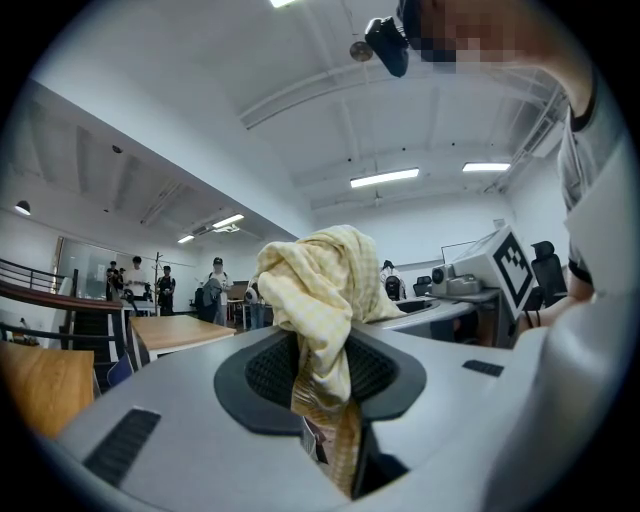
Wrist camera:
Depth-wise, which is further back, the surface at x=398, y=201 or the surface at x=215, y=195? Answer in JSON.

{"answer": "surface at x=398, y=201"}

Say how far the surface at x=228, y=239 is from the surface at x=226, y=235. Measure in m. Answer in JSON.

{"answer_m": 0.18}

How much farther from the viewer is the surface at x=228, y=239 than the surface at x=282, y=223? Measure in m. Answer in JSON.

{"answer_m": 2.39}

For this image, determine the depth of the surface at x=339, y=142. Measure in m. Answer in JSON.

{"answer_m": 2.04}

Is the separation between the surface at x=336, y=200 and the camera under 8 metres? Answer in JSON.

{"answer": true}

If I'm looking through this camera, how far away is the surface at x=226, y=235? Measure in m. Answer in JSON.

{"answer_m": 4.68}

